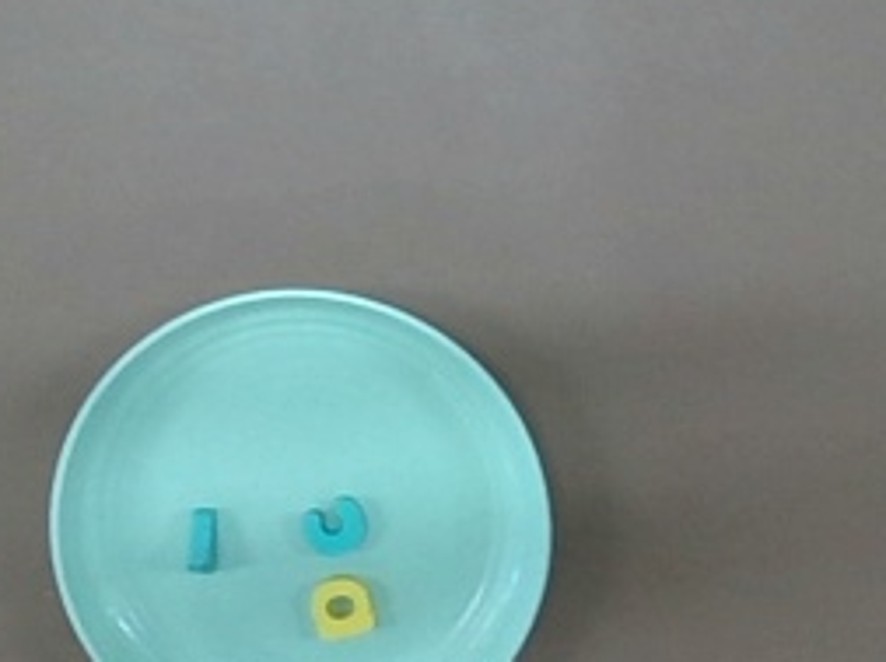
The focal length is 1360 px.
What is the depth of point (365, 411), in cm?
54.8
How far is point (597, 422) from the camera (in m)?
0.553
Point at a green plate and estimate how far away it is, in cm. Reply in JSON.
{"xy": [285, 401], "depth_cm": 54.7}
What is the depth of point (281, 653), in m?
0.564
